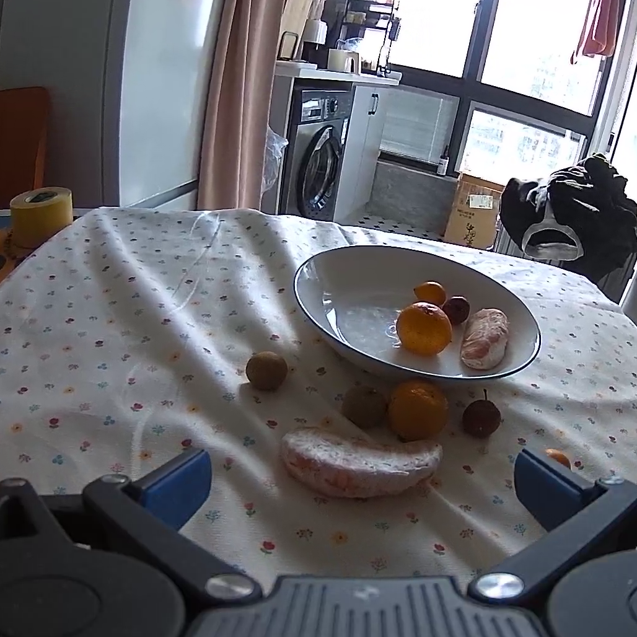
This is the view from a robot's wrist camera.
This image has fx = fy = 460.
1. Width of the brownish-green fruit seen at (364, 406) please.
around 28 mm
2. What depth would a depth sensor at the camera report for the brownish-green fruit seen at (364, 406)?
around 284 mm
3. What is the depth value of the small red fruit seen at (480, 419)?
around 299 mm
